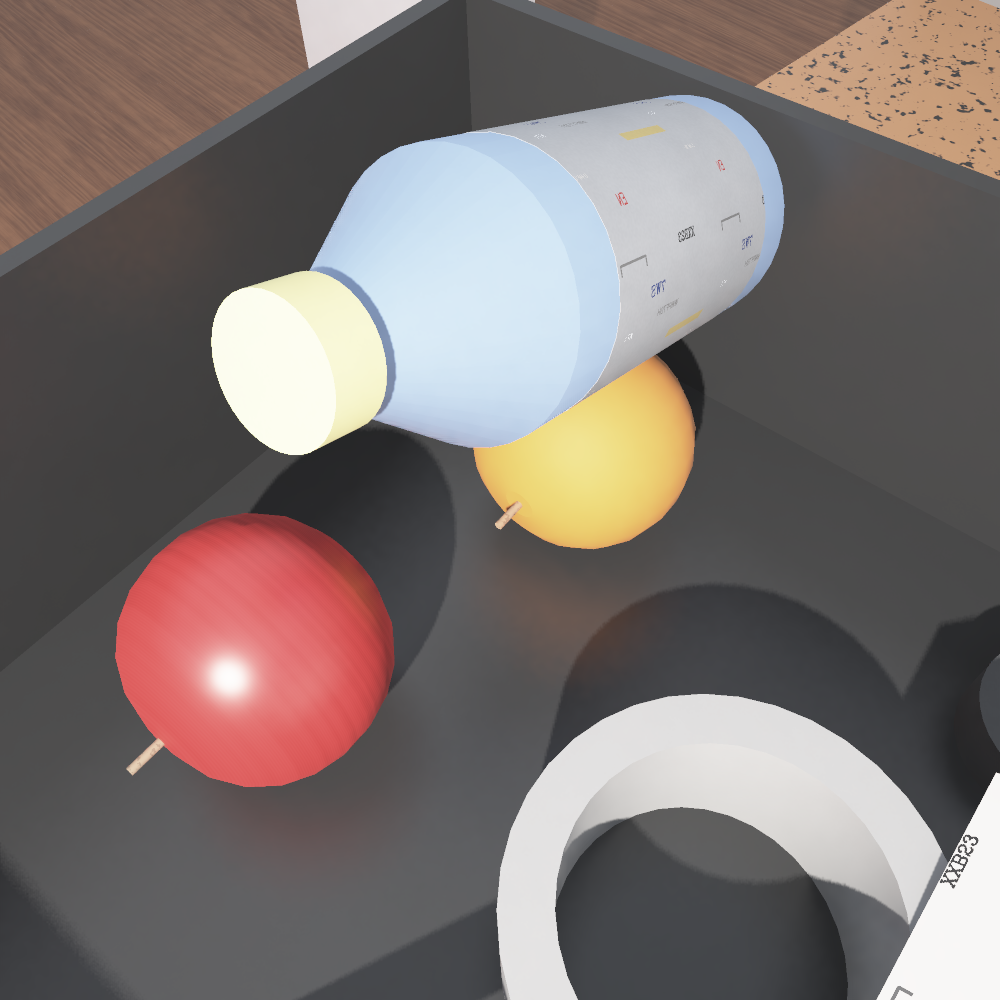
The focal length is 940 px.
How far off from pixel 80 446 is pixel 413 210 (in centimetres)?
14.9

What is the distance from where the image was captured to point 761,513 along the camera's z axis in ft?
1.063

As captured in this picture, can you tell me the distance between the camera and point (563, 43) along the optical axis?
29.2 centimetres

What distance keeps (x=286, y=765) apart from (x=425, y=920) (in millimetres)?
58

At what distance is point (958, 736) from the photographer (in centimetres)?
27.4

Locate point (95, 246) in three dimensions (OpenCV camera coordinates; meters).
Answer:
(-0.104, -0.065, 0.243)

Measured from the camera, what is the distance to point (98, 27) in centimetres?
230.4

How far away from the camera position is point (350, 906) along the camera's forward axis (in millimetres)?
252

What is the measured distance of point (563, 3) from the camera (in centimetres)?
233.4

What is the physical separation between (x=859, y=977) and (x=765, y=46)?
7.730 ft

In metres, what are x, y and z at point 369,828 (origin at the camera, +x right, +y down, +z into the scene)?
(-0.036, 0.092, 0.264)

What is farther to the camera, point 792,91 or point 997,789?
point 792,91

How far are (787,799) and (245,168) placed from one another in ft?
0.740

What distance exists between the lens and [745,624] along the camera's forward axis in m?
0.299

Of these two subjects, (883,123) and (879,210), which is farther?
(883,123)

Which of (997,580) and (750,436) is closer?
(997,580)

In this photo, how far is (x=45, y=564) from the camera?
0.286m
